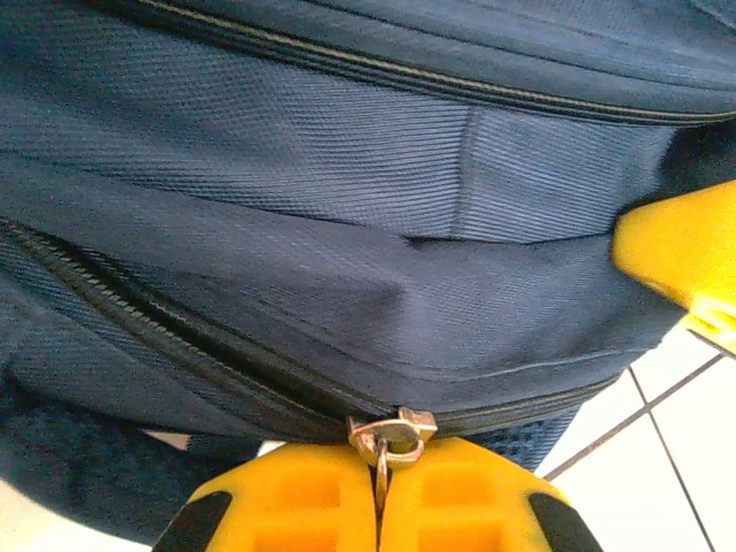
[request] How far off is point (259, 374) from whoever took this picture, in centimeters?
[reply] 7.6
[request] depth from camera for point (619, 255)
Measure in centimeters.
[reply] 10.6
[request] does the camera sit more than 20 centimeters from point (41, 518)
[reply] no
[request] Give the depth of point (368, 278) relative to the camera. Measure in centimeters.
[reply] 7.1
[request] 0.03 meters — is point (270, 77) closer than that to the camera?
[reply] no
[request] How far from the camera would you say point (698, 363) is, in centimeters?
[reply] 25.3
